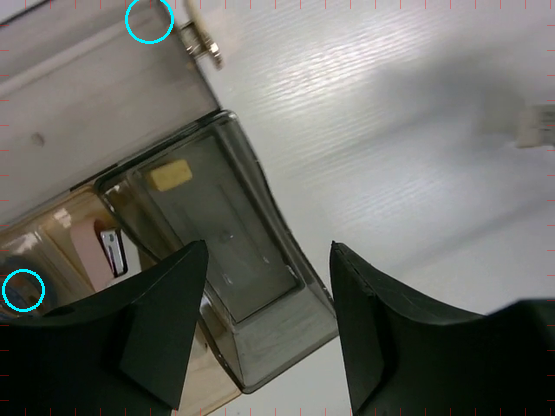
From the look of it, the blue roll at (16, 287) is 203 millimeters from the camera.
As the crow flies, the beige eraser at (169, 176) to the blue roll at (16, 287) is 115 millimeters.
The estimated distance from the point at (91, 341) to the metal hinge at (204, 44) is 165 millimeters.
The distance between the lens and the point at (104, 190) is 170 millimeters.
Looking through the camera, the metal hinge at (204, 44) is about 181 millimeters away.
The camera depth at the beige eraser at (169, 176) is 203 millimeters.
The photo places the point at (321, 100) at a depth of 245 millimeters.
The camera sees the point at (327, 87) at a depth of 244 millimeters.
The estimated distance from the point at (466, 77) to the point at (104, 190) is 268 millimeters.
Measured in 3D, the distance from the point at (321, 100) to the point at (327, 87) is 10 millimeters.
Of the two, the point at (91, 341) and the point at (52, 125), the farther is the point at (52, 125).
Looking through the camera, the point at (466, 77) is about 262 millimeters away.
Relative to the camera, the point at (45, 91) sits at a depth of 210 millimeters.
